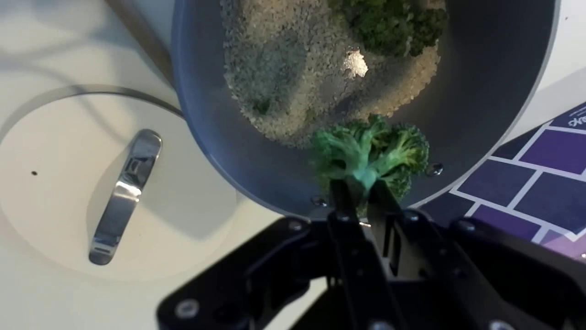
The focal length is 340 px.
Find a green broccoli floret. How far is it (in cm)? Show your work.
Position in the image: (366, 155)
Edges: (318, 181), (425, 138)
Span in the image = sqrt((425 - 318)^2 + (181 - 138)^2) = 115 px
Physical span ≈ 6.1 cm
Distance from the camera = focal length * physical span / span in the image = 340 * 6.1 / 115 = 18.0 cm
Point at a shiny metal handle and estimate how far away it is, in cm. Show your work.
Position in the image: (123, 202)
Edges: (112, 192), (137, 203)
Span in the image = sqrt((137 - 112)^2 + (203 - 192)^2) = 27 px
Physical span ≈ 2.3 cm
Distance from the camera = focal length * physical span / span in the image = 340 * 2.3 / 27 = 29.0 cm
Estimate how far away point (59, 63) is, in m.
0.261
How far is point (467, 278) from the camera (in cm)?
8.7
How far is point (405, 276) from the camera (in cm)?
11.5
